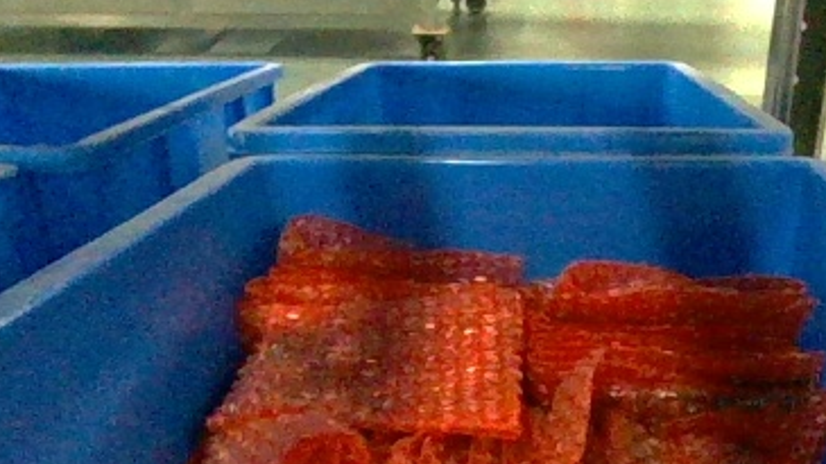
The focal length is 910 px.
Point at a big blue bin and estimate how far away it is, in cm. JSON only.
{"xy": [408, 109], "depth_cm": 97.2}
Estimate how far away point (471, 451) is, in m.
0.386
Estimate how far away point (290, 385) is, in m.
0.416
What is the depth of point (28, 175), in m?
0.542
